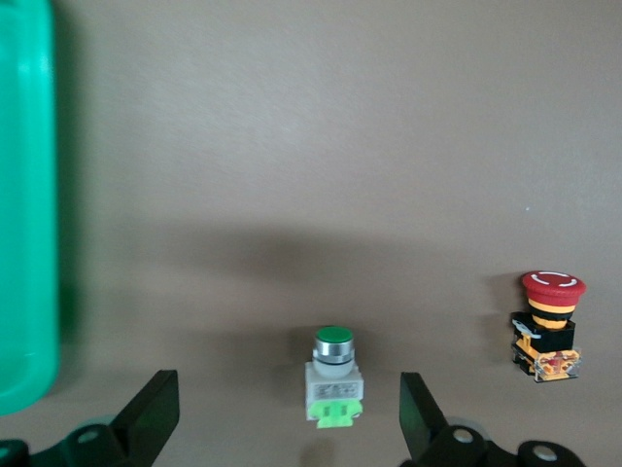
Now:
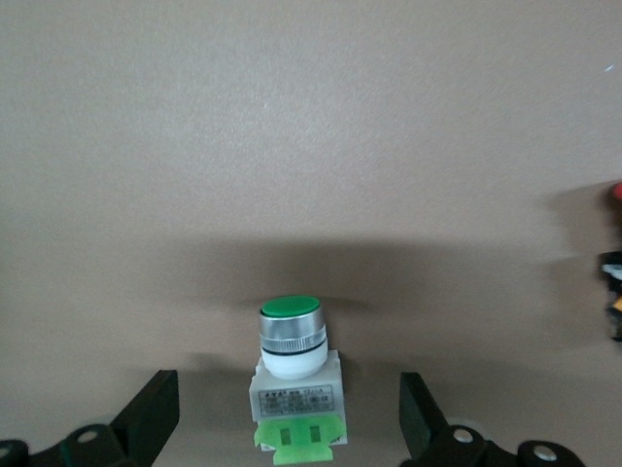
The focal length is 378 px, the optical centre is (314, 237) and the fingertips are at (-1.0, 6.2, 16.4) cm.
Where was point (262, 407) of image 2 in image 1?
[316, 394]
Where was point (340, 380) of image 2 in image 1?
[362, 380]
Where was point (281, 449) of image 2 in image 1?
[323, 418]
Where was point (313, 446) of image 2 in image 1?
[341, 417]
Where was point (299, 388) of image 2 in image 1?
[338, 384]
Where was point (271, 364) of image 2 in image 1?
[321, 369]
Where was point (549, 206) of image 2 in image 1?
[486, 283]
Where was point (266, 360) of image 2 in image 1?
[318, 366]
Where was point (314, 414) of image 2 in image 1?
[344, 399]
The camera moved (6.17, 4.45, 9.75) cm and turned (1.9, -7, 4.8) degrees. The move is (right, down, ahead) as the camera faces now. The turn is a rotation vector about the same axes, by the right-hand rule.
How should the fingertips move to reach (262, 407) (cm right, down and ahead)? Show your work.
Match in image 1: (316, 394)
Lens distortion: small
Corrected for the turn = (316, 394) rotated by (-1.9, 7, -4.8) degrees = (377, 408)
Shift in x = 377 - 262 = 115 px
Pixels from centre = 377 - 314 = 63 px
Depth = (focal length · move right - pixels from centre · move ahead) / shift = (378 · 6.17 - 63 · 9.75) / 115 = (2332.26 - 614.25) / 115 = 1718.01 / 115 = 14.9 cm
Right of the camera = (x - centre x) · depth / focal length = (262 - 314) · 14.9 / 378 = -2.0 cm
Down from the camera = (y - centre y) · depth / focal length = (407 - 237) · 14.9 / 378 = 6.7 cm
Offset = (right, down, depth) - fingertips = (-2.0, 6.7, 14.9) - (-1.0, 6.2, 16.4) = (-1.0, 0.5, -1.5) cm
Between the fingers? yes
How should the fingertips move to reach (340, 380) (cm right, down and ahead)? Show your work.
Match in image 1: (362, 380)
Lens distortion: small
Corrected for the turn = (362, 380) rotated by (-1.9, 7, -4.8) degrees = (424, 392)
Shift in x = 424 - 340 = 84 px
Pixels from centre = 424 - 314 = 110 px
Depth = (focal length · move right - pixels from centre · move ahead) / shift = (378 · 6.17 - 110 · 9.75) / 84 = (2332.26 - 1072.5) / 84 = 1259.76 / 84 = 15.0 cm
Right of the camera = (x - centre x) · depth / focal length = (340 - 314) · 15.0 / 378 = 1.0 cm
Down from the camera = (y - centre y) · depth / focal length = (380 - 237) · 15.0 / 378 = 5.7 cm
Offset = (right, down, depth) - fingertips = (1.0, 5.7, 15.0) - (-1.0, 6.2, 16.4) = (2.0, -0.5, -1.4) cm
Between the fingers? maybe
